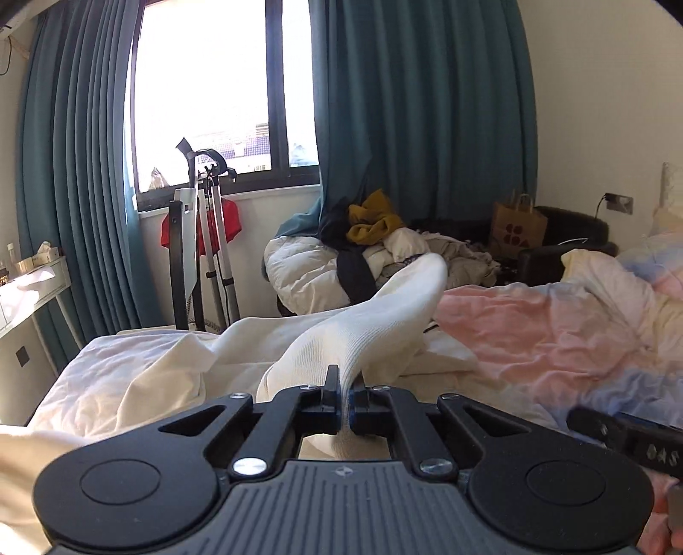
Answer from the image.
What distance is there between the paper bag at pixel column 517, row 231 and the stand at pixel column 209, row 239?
Roughly 4.9 feet.
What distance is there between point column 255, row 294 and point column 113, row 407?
Roughly 4.1 feet.
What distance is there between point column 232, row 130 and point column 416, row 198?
Roughly 3.4 feet.
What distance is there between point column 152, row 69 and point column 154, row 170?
Roughly 2.0 feet.
